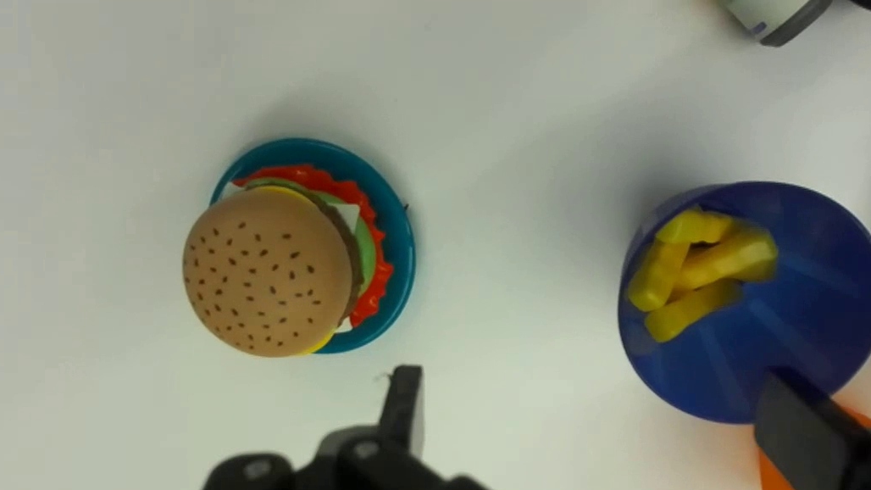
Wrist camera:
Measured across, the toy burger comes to 9.1 cm.
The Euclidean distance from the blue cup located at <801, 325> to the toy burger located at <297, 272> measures 18.0 cm.
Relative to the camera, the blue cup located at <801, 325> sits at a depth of 21.9 cm.
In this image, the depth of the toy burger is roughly 22.5 cm.
